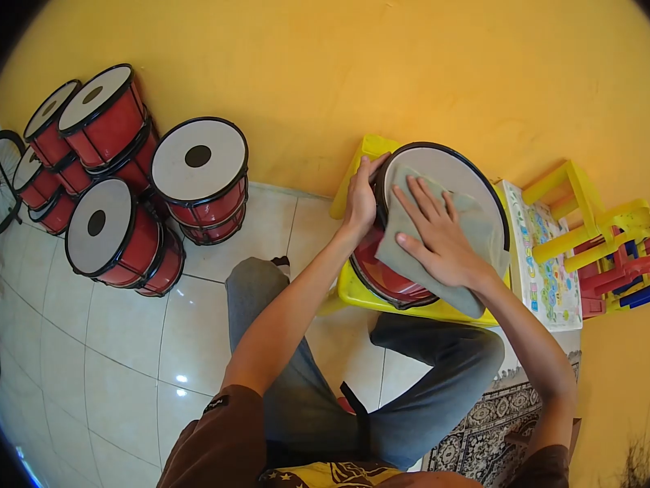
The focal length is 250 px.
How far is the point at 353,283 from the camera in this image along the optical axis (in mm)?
473

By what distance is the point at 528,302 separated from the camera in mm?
512

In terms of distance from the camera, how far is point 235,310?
33.9 cm

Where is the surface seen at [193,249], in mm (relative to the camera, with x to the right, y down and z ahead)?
(-472, 17, 810)

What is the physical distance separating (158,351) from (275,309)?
0.79 metres

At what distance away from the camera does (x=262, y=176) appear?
0.90m

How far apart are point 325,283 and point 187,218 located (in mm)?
481

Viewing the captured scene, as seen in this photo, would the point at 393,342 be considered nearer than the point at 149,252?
No

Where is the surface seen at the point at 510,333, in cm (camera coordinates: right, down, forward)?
(24.2, 11.7, 24.8)

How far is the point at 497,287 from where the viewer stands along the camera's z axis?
0.876 ft

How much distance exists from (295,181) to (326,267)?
2.105 feet

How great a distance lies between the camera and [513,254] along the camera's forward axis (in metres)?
0.57

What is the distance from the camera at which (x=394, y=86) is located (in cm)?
50.0

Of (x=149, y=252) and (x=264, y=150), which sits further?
(x=264, y=150)

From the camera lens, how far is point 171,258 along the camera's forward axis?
752mm

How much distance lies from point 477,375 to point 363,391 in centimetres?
48.1

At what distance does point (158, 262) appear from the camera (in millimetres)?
604

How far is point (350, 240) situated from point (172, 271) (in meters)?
0.70

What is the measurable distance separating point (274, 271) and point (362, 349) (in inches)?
23.42

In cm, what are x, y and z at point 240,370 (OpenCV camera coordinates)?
(-10.7, 15.4, 26.9)
